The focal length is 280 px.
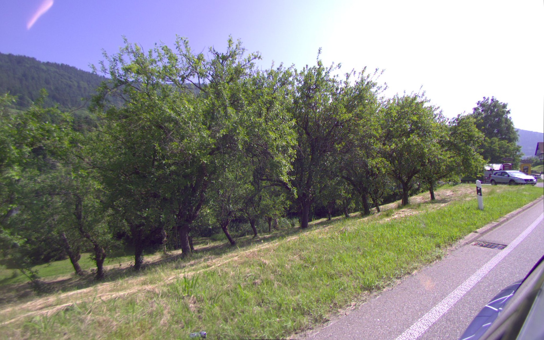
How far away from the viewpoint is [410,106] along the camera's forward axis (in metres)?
12.5

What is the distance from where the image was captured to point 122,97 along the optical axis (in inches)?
289

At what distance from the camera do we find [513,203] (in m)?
11.0

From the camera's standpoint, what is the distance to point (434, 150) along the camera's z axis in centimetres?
1393

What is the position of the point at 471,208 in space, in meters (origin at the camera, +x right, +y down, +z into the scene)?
(6.13, 1.22, 8.49)

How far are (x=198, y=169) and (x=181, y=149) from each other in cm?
184

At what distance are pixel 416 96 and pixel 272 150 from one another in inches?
357

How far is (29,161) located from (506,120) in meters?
86.0

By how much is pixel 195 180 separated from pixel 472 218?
774 cm

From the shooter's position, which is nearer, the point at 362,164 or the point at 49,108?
the point at 49,108

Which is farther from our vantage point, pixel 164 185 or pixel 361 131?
pixel 361 131

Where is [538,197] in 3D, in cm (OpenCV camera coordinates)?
(1350, 147, 1406)

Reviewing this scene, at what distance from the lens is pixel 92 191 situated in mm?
5524

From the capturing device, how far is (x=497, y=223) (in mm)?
7430

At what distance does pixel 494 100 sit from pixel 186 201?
281ft

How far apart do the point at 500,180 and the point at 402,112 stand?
22.8m

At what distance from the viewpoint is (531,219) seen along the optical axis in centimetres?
837

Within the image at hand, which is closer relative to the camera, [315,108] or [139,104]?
[139,104]

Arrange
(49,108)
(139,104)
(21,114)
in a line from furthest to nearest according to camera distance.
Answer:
(139,104), (49,108), (21,114)

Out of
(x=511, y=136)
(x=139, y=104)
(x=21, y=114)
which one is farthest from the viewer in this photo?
(x=511, y=136)

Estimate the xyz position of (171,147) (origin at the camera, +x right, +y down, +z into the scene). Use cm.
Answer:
(-196, -37, 570)

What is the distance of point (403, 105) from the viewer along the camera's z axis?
13167mm

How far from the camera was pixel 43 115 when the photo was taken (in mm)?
5275
